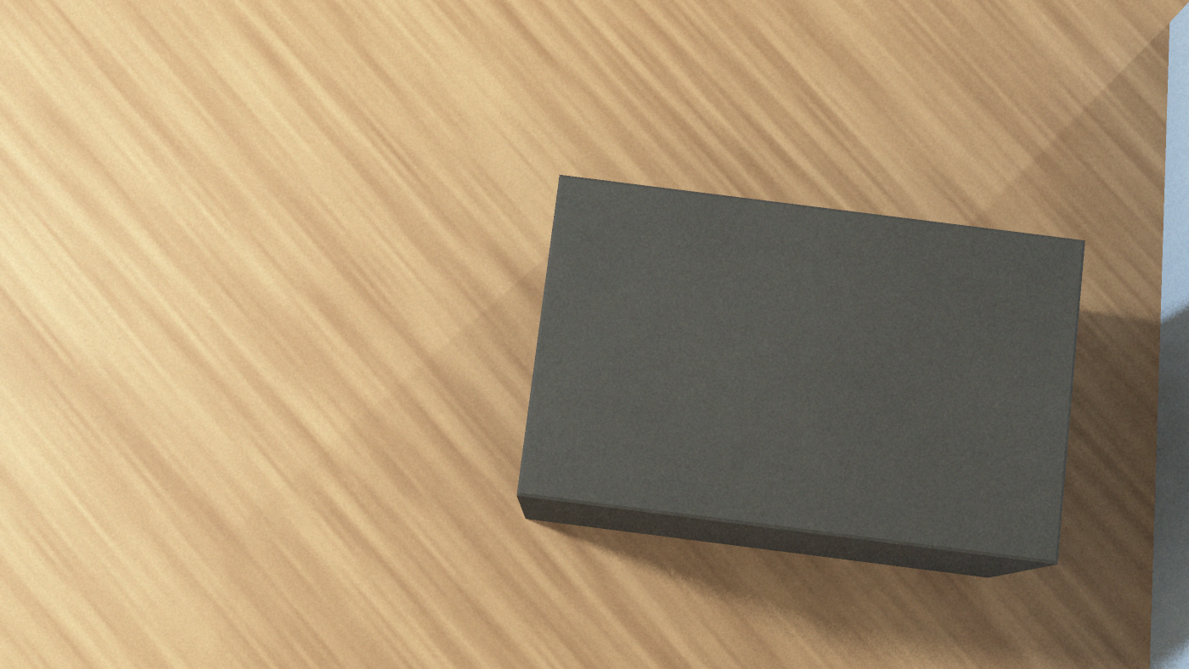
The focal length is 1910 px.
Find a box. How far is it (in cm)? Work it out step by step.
Position in the image: (802, 379)
Opposite edges: (537, 346), (1069, 413)
Span in the image = sqrt((1069 - 537)^2 + (413 - 346)^2) = 536 px
Physical span: about 13.6 cm
Distance = focal length * physical span / span in the image = 1910 * 13.6 / 536 = 48.5 cm
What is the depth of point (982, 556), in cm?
48.3
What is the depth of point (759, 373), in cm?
48.5
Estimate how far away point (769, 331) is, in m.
0.486
